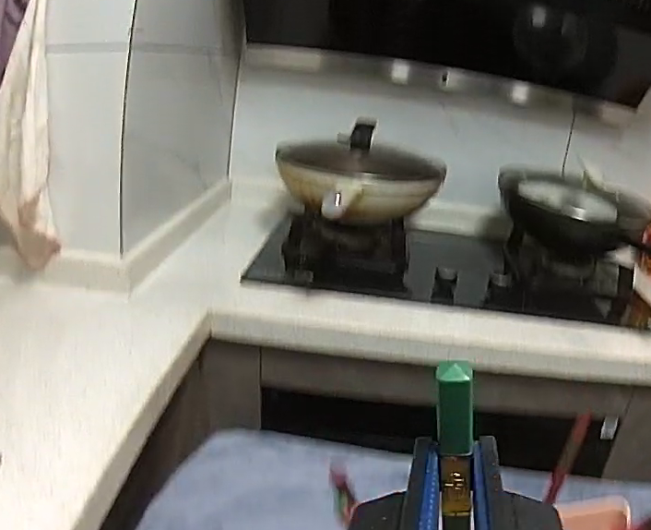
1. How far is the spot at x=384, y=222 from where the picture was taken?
about 101.4 centimetres
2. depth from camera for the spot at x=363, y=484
about 57.2 centimetres
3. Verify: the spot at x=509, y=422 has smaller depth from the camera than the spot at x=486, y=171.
yes
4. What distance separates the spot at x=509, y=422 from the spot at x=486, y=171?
about 66.0 centimetres
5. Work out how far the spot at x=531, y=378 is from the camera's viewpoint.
about 81.2 centimetres
